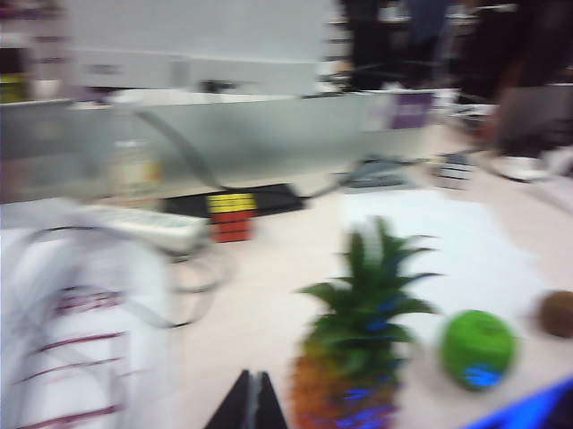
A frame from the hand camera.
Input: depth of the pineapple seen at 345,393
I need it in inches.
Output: 13 inches
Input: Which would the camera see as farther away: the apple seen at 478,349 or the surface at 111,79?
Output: the surface at 111,79
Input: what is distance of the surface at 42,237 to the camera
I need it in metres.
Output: 0.49 metres
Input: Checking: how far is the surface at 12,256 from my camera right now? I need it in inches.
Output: 18 inches
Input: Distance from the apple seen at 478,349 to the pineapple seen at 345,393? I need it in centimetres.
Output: 17 centimetres
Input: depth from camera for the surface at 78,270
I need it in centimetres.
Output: 51 centimetres
